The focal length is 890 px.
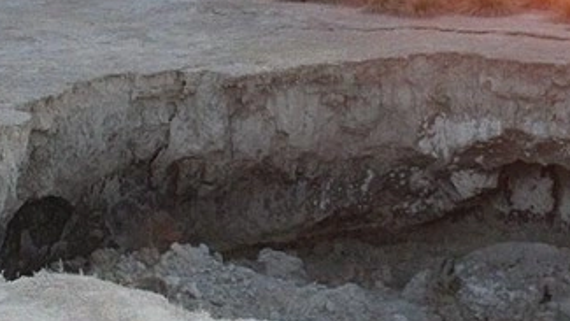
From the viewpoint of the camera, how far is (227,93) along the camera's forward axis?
9.12m

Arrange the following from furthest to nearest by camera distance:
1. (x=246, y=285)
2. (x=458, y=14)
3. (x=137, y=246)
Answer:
(x=458, y=14), (x=137, y=246), (x=246, y=285)

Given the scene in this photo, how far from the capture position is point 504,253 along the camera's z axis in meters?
9.15

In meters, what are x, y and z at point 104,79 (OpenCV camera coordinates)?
(-1.78, -0.81, 8.95)

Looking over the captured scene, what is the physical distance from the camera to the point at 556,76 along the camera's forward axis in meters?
8.66

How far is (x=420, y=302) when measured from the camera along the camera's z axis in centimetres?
845

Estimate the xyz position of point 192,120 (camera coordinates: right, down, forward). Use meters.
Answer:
(-0.94, -0.41, 9.13)

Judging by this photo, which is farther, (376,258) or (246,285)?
(376,258)

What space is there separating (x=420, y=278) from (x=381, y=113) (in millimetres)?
1761

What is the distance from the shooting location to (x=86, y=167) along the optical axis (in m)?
8.73

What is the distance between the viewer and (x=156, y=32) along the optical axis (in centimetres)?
1201

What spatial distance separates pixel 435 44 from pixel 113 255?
4.10 meters

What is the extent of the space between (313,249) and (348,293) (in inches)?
84.5

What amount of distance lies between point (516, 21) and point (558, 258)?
410cm

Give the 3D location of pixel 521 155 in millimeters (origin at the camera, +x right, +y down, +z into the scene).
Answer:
(2424, -48, 8962)

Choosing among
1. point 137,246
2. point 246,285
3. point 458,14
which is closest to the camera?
point 246,285

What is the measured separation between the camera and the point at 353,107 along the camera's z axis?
9287mm

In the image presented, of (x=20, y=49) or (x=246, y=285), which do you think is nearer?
(x=246, y=285)

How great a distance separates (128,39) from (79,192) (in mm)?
3215

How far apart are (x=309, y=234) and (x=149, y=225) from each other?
5.67ft

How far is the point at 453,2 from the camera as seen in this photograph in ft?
42.8

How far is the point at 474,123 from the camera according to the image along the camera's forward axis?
9.01 m
